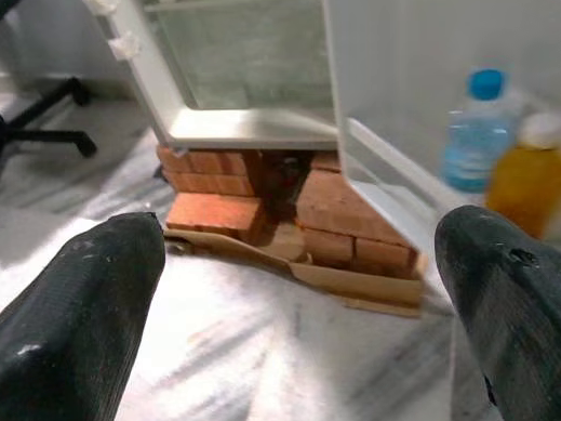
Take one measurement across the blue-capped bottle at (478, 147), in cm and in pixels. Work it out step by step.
True span ≈ 13.0 cm
Edge pixels: (470, 192), (493, 69)
Span in the image = √((493 - 470)² + (192 - 69)²) = 125 px
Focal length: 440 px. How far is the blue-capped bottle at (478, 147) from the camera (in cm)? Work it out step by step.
Distance from the camera = focal length · true span / span in the image = 440 · 13.0 / 125 = 45.8 cm
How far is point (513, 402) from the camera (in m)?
0.07
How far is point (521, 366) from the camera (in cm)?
6.9
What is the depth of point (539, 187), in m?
0.41
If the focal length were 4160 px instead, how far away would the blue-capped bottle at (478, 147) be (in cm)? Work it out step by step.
Distance from the camera = focal length · true span / span in the image = 4160 · 13.0 / 125 = 432.6 cm
